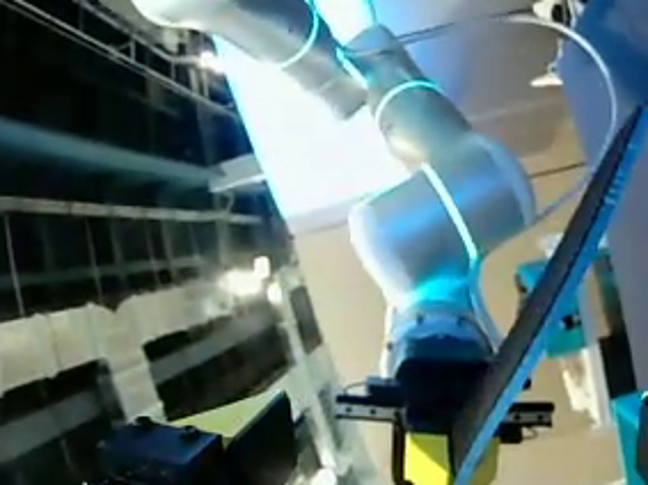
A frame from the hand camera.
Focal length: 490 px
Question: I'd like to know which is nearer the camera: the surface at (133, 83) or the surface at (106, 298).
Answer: the surface at (106, 298)

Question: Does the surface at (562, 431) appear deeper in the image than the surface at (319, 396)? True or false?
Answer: false

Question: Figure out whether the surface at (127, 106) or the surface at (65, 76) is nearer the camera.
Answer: the surface at (65, 76)

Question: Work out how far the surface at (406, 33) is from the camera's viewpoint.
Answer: approx. 205 centimeters

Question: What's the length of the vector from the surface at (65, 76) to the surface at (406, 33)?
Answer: approx. 384 centimeters

